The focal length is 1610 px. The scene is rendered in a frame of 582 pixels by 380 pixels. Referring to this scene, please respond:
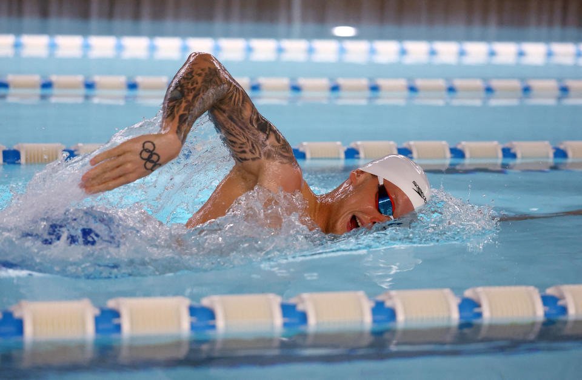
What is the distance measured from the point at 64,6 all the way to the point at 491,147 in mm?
17167

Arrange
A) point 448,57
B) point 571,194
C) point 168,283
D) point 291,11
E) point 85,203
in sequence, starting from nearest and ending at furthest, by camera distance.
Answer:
point 168,283 < point 85,203 < point 571,194 < point 448,57 < point 291,11

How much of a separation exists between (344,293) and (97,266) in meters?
0.82

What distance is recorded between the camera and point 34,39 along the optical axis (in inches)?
760

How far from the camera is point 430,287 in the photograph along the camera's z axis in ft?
16.2

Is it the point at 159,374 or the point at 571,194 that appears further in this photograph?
the point at 571,194

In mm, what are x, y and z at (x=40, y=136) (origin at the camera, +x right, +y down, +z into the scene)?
(-1547, -329, 9937)

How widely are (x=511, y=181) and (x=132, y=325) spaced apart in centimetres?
464

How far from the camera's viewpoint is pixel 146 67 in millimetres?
16734

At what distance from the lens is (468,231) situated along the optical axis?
6102 mm

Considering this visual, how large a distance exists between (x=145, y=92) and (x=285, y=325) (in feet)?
31.3

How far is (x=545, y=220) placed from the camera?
266 inches

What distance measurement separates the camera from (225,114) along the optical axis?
4.88 metres

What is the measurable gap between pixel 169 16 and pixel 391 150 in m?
17.2

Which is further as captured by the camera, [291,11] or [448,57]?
[291,11]

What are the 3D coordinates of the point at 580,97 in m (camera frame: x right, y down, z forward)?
(2.67, -0.85, 14.87)

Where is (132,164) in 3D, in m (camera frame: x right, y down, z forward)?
(-0.37, -0.06, 3.80)

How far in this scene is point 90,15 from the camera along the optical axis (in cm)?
2512

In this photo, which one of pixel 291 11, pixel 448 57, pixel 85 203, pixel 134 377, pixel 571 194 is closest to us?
pixel 134 377

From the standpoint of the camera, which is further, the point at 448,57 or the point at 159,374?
the point at 448,57

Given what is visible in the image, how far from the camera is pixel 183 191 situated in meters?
6.18

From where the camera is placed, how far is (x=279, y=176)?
5.05m

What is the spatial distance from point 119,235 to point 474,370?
1535mm
